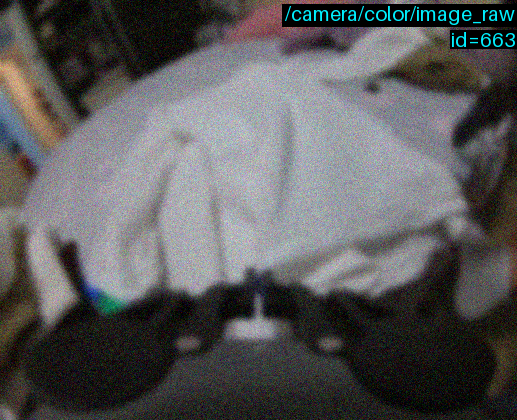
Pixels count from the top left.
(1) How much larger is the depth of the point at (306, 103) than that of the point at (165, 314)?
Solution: 10.9 in
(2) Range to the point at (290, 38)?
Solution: 25.9 in
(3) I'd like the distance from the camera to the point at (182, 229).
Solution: 10.3 in
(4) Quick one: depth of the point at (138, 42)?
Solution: 67.1 in
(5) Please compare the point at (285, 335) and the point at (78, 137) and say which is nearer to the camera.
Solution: The point at (285, 335)
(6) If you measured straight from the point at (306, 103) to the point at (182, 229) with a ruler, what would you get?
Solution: 10.5 in
